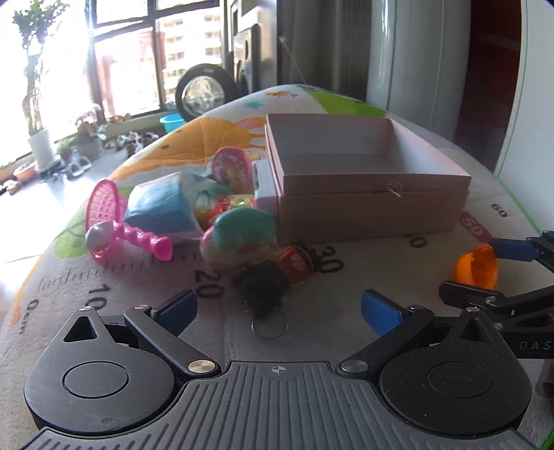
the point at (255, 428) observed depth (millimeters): 40
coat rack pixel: Not in this picture.
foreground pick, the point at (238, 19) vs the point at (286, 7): point at (286, 7)
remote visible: No.
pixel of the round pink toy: (230, 164)
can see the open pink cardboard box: Yes.
